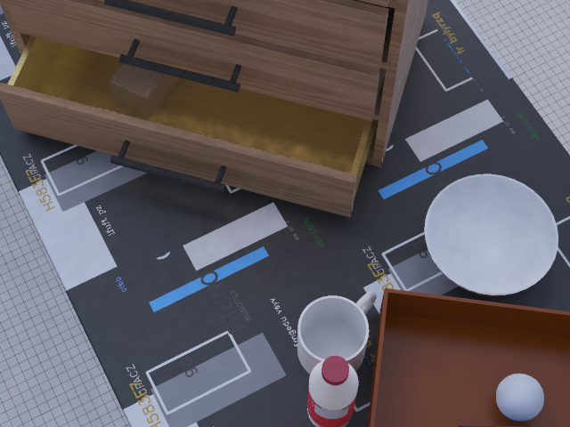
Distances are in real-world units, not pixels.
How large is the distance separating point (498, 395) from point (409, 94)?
1.491ft

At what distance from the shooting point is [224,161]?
1371 millimetres

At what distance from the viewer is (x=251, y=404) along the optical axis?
1317 mm

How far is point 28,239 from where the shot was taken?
2122 mm

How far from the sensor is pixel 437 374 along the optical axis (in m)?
1.329

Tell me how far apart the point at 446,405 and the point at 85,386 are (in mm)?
889

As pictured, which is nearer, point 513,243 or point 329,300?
point 329,300

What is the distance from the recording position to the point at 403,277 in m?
1.389

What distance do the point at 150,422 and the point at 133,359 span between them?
0.273ft

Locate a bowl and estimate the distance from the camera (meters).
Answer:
(491,235), 1.410 meters

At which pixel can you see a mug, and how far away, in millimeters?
(334,330), 1354 millimeters

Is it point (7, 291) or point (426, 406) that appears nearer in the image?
point (426, 406)

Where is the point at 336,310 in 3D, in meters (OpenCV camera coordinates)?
(0.064, 0.121, 1.335)

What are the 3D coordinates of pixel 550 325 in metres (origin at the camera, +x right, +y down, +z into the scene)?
(0.328, 0.138, 1.323)

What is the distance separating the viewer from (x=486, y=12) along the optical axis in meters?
2.355

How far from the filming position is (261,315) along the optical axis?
1.367 meters

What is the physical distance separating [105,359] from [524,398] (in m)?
0.513

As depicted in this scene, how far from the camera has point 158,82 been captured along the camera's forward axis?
56.84 inches

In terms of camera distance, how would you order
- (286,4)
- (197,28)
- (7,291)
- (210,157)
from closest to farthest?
(286,4), (197,28), (210,157), (7,291)
